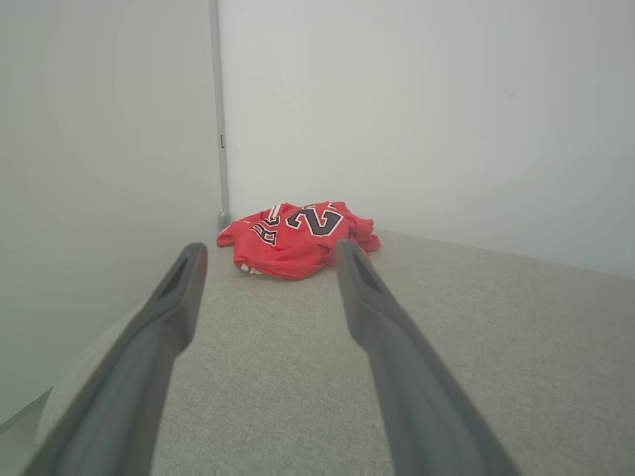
[request] Find the distance between the spot at pixel (x=295, y=322) and the camera.
a. 35.1 cm
b. 89.6 cm
c. 56.1 cm
[reply] a.
[request] depth from camera for the spot at pixel (x=532, y=233)
a. 70.6 cm
b. 43.7 cm
[reply] a.
[request] Let me know the depth of the spot at pixel (x=114, y=100).
a. 54.7 cm
b. 101.1 cm
[reply] a.
